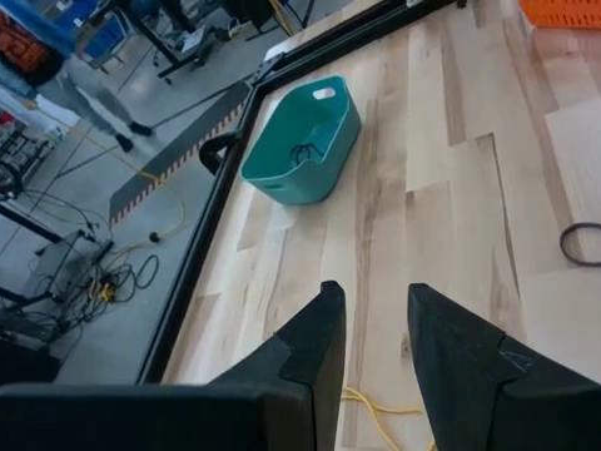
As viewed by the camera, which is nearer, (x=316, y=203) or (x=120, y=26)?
(x=316, y=203)

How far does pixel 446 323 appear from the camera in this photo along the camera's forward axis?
0.252 feet

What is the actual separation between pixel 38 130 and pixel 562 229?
22.084 ft

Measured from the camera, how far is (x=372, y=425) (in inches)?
10.80

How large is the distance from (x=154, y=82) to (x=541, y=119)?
5321mm

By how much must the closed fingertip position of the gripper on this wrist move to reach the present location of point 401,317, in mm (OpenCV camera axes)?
(58, 52, 202)

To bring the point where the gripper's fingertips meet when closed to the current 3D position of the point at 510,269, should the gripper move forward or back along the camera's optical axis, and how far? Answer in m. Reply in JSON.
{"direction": "forward", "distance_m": 0.169}

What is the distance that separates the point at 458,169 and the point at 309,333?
1.067 ft

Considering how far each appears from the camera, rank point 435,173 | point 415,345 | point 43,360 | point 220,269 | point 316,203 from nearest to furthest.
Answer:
point 415,345, point 435,173, point 316,203, point 220,269, point 43,360

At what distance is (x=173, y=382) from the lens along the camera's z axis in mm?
424

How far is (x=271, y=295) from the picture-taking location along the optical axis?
413mm

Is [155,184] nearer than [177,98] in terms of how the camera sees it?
Yes

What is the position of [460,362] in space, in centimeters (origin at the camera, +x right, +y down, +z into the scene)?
(2.8, 2.4, 6.9)

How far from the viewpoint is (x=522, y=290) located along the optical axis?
0.264 metres

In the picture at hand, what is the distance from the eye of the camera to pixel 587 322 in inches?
9.00

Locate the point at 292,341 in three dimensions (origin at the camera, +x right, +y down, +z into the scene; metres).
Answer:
(-0.001, 0.021, 0.072)

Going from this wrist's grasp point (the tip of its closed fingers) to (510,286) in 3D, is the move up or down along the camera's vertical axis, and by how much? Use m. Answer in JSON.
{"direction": "down", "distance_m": 0.023}

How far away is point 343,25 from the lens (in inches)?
25.72

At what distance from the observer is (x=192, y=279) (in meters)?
0.502

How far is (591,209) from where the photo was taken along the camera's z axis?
0.871 ft

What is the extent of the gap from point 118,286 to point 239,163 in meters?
2.231

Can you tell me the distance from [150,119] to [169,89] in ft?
1.570

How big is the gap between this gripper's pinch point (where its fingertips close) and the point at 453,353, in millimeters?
38

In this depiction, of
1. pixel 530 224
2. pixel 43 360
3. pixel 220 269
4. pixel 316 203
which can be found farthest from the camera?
pixel 43 360

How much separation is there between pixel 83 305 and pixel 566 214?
2928mm

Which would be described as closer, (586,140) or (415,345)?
(415,345)

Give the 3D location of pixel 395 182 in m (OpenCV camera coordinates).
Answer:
(0.095, -0.043, 0.401)
